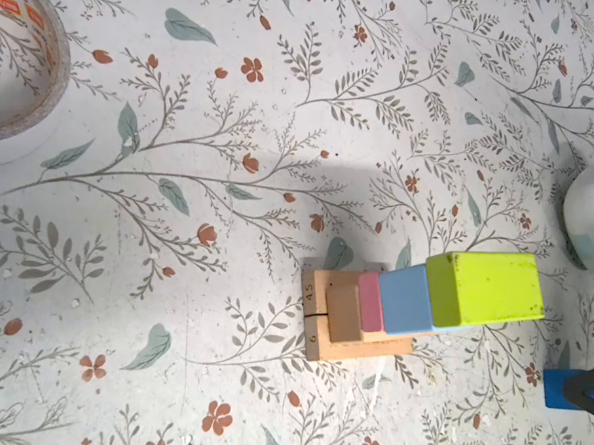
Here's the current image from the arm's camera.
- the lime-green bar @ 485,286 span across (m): 0.029
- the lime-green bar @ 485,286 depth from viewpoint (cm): 19.4
